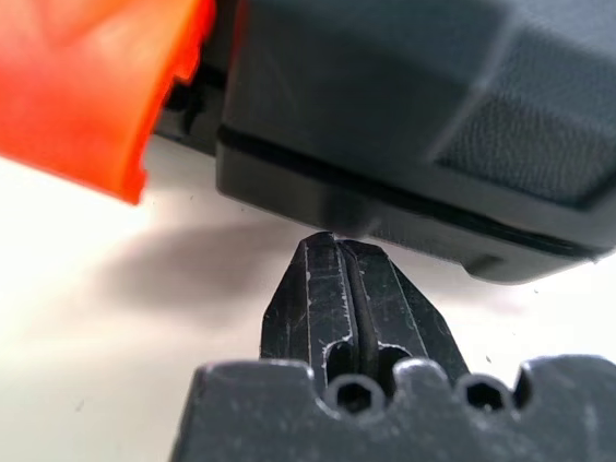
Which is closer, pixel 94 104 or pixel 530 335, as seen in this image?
pixel 94 104

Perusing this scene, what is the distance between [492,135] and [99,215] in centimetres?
8.4

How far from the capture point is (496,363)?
4.07 inches

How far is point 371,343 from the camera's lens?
2.45 inches

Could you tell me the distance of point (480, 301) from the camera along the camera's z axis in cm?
11.0

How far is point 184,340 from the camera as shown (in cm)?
9.2

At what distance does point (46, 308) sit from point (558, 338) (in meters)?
0.124

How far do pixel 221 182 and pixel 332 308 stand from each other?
36 mm

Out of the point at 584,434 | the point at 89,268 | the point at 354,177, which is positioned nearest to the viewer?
the point at 584,434

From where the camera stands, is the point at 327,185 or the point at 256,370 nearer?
the point at 256,370

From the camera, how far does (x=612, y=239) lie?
7.4 cm

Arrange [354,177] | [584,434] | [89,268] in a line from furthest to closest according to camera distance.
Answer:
[89,268]
[354,177]
[584,434]

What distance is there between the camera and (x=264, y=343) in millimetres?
66

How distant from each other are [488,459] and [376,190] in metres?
0.042

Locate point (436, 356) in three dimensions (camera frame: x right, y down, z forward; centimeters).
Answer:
(1.8, 1.8, 6.1)

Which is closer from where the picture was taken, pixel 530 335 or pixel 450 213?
pixel 450 213

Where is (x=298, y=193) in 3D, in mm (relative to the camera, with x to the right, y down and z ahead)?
(-2, -7, 78)

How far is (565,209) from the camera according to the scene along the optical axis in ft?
0.227

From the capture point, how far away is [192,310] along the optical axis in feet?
0.311

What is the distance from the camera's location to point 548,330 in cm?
11.2

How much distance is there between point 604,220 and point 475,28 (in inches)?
1.52

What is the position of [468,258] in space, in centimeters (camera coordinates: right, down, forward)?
(3.3, 0.5, 8.8)
